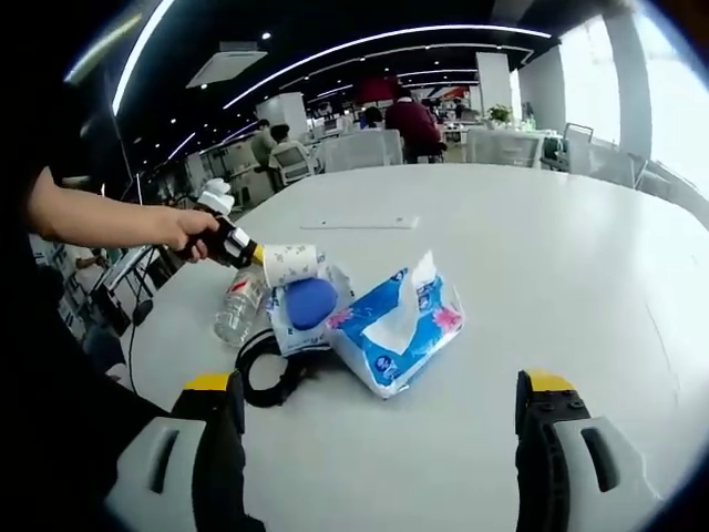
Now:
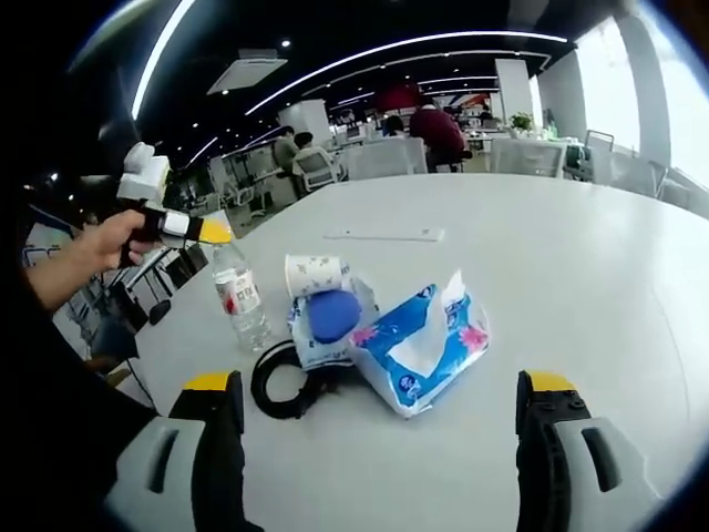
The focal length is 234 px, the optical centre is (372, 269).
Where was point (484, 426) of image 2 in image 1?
[462, 405]
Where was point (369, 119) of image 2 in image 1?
[347, 111]
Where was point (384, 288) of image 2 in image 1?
[360, 275]
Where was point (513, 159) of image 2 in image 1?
[490, 150]
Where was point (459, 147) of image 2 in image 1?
[435, 139]
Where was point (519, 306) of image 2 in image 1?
[492, 289]
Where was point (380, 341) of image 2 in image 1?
[355, 322]
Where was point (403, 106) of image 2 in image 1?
[381, 99]
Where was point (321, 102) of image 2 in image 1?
[299, 95]
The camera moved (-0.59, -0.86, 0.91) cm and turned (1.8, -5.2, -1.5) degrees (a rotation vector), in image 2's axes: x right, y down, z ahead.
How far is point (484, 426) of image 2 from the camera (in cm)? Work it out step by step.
In image 1: (462, 405)
Lens distortion: too large to triangulate
Depth by eye: about 17.3 cm
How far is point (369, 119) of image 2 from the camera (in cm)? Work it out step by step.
In image 1: (347, 111)
Lens distortion: too large to triangulate
Depth by eye: about 300.9 cm
